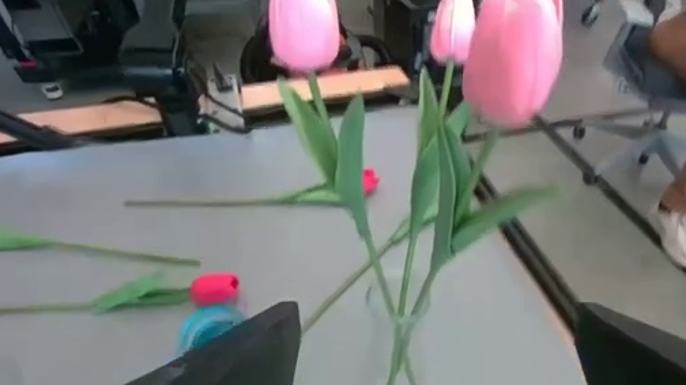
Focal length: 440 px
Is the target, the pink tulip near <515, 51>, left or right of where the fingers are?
Right.
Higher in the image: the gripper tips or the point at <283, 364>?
The gripper tips.
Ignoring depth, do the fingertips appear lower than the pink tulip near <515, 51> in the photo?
Yes.
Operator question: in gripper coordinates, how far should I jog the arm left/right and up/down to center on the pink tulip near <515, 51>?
Right 2.9 centimeters; up 6.5 centimeters.
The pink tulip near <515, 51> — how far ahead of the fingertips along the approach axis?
6.5 centimeters.
